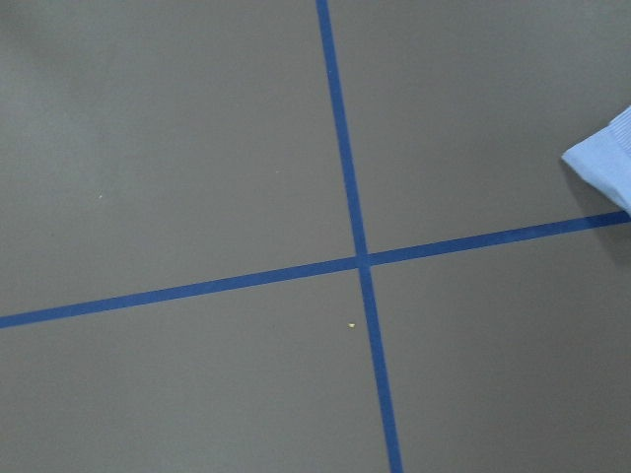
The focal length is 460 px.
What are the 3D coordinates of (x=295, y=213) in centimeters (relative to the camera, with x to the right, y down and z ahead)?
(-1.7, -2.2, 38.2)

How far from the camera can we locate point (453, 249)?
14.53 inches

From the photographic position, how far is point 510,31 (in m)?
0.378

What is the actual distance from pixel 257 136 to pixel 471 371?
259mm

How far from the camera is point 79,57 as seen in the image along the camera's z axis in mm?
410

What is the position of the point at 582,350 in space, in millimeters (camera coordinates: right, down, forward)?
(206, 86, 355)

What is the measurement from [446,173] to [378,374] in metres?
0.172

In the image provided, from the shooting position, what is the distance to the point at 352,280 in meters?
0.374

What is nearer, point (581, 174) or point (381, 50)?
point (581, 174)

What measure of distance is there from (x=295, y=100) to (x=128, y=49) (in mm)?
157

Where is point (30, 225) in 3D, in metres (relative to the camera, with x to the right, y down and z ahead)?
(-0.251, -0.012, 0.402)

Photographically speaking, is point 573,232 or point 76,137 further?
point 76,137

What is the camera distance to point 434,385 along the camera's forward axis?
14.27 inches

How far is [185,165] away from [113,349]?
0.550 feet

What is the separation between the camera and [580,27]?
0.373 m

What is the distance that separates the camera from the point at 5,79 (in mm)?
414

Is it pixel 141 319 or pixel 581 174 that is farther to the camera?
pixel 141 319

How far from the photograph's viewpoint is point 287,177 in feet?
1.264

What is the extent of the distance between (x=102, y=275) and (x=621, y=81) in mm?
458

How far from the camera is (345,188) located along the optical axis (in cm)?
38.0
